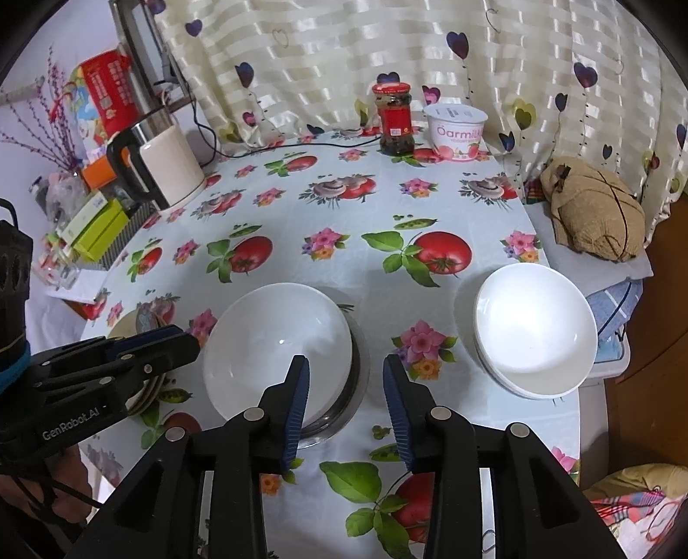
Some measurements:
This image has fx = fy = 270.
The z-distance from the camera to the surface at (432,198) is 35.1 centimeters.
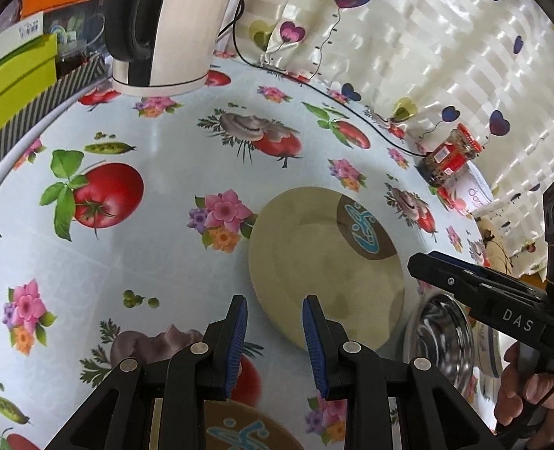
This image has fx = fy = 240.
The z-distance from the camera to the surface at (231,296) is 15.5 centimeters.
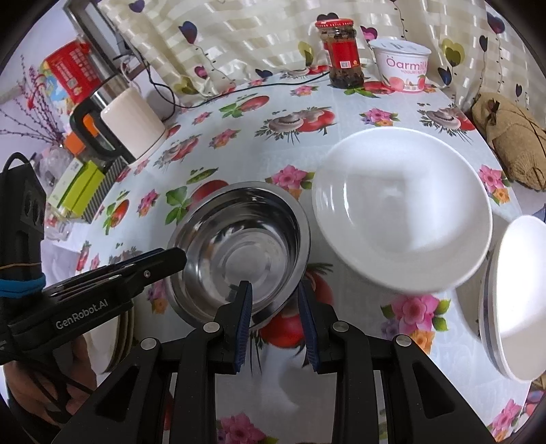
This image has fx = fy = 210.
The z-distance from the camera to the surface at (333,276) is 15.7 centimeters.
